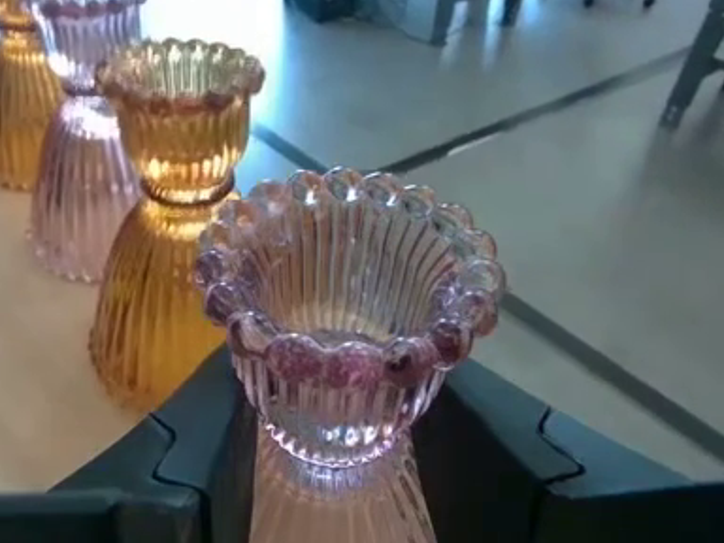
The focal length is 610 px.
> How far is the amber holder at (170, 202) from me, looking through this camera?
about 15.0 centimeters
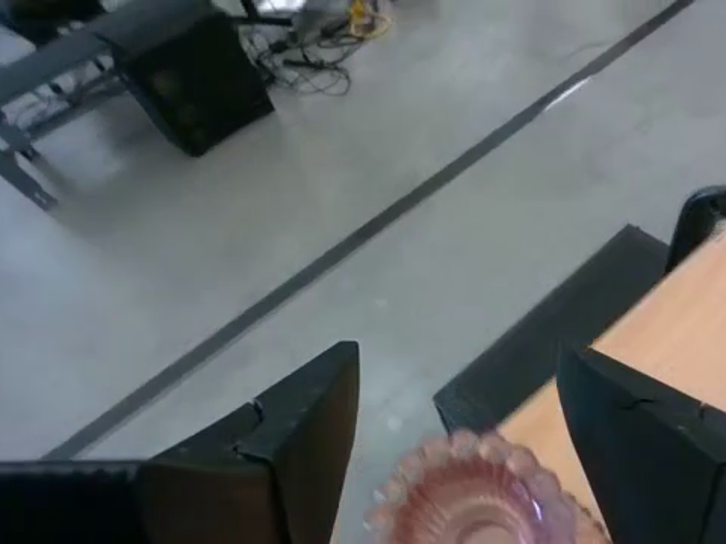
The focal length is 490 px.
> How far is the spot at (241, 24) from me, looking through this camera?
about 287.0 centimeters
